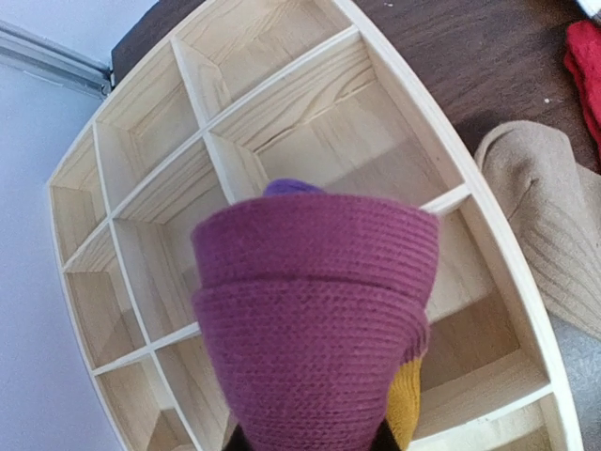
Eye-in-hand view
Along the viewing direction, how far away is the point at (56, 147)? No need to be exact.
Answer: Looks like 23cm.
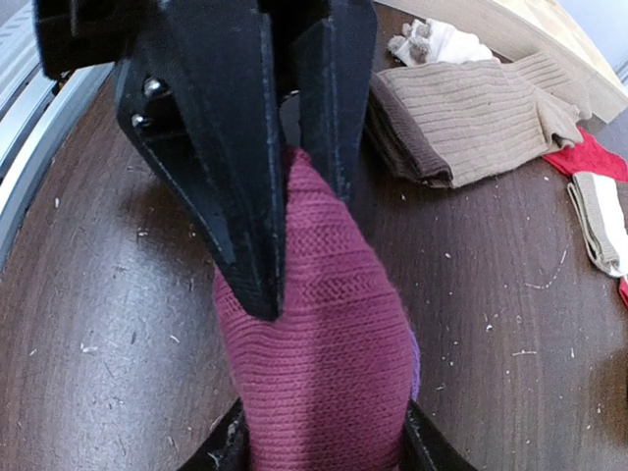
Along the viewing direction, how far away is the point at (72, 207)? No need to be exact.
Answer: Looks like 11cm.
